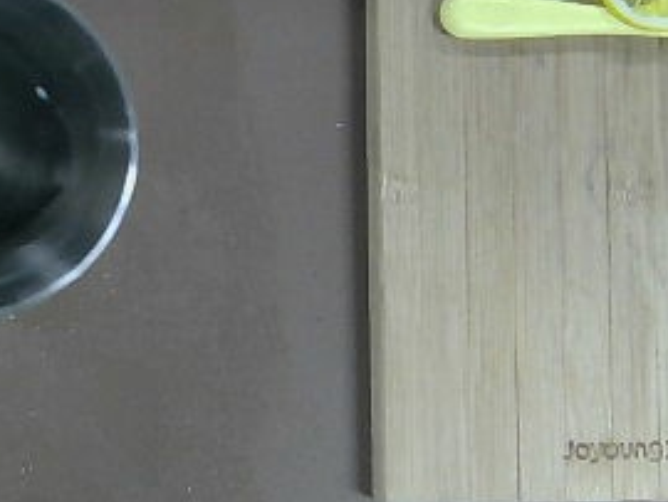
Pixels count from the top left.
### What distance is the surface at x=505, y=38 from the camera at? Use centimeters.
54.2cm

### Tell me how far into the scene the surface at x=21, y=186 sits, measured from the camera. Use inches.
7.4in

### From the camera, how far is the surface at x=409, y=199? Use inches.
21.1in

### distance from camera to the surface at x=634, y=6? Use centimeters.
55.0cm

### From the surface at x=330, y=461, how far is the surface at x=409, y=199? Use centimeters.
12.6cm

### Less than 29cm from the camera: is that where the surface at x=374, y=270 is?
nope

